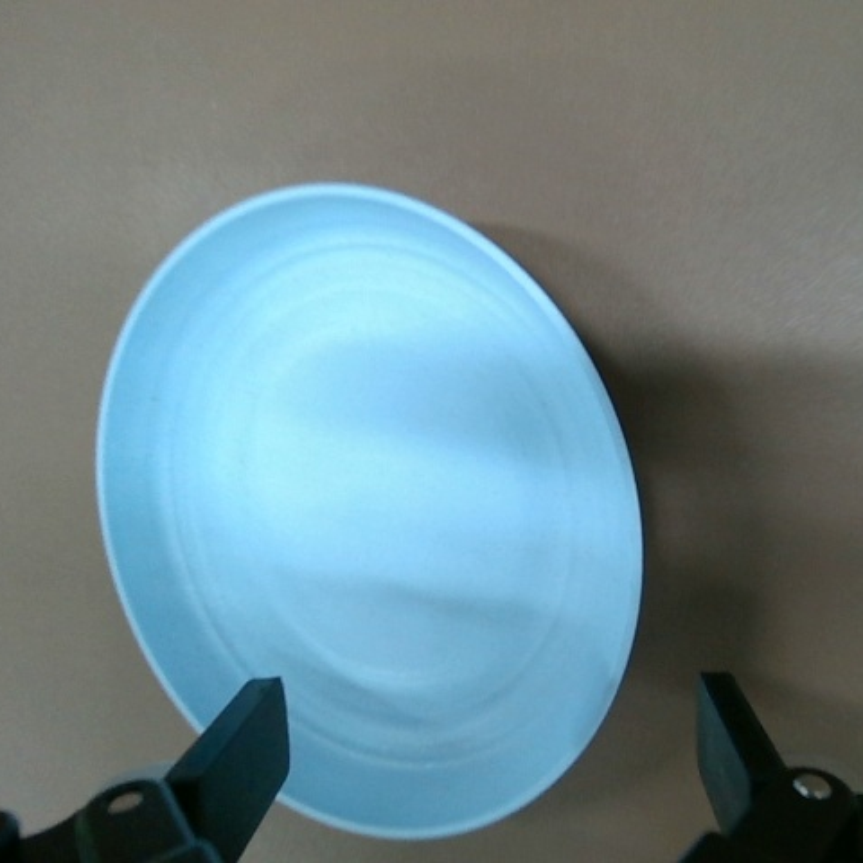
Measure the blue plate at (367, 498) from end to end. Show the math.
Real size: about 19.5 cm
Endpoints: (258, 199), (481, 823)
Size in the image = sqrt((481 - 258)^2 + (823 - 199)^2) = 663 px
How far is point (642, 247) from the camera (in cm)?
19.6
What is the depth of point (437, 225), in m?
0.195
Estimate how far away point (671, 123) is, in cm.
18.9
